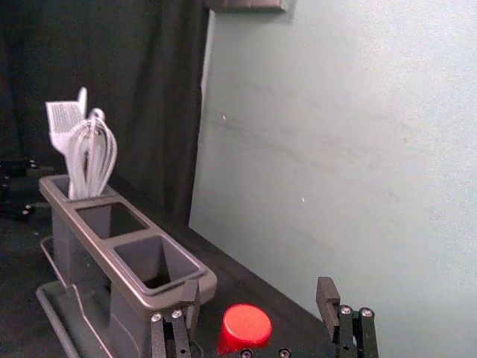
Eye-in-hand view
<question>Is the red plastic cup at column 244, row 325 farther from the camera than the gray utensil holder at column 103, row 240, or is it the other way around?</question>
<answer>gray utensil holder</answer>
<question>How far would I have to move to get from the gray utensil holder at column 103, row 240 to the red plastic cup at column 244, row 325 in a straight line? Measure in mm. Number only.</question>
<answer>136</answer>
